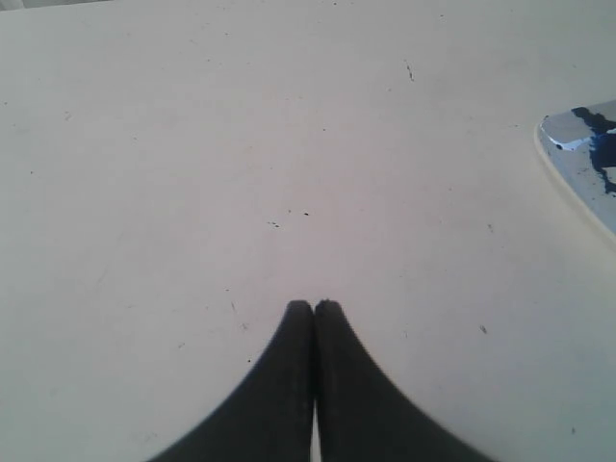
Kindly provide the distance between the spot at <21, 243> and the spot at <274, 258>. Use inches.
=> Approximately 6.7in.
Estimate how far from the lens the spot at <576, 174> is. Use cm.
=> It's 31.7cm away.
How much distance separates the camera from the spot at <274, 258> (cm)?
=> Somewhere near 29.1cm.
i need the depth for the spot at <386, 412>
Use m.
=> I'd say 0.071m.
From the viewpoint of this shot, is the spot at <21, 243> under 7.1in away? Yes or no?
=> no
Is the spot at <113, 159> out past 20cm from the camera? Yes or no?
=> yes
